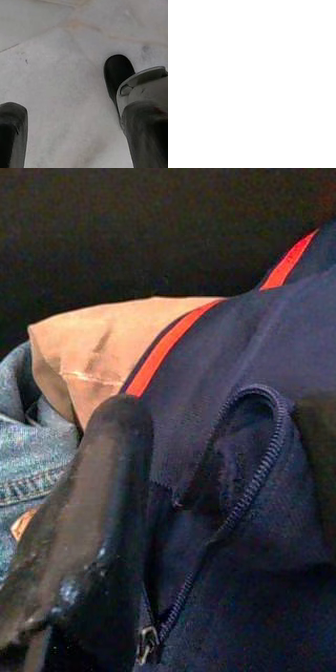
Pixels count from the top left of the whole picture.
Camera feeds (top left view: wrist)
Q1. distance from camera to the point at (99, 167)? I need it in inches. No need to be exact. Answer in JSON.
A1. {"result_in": 25}

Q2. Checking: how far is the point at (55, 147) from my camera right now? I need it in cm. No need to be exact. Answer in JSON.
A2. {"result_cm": 64}

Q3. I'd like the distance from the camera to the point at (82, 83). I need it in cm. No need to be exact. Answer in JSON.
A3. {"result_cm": 63}

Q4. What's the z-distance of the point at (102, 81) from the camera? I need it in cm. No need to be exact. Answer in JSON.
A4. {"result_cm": 63}

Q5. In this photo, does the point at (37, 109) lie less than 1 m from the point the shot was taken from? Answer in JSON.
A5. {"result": true}

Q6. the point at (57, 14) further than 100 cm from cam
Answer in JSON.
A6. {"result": false}

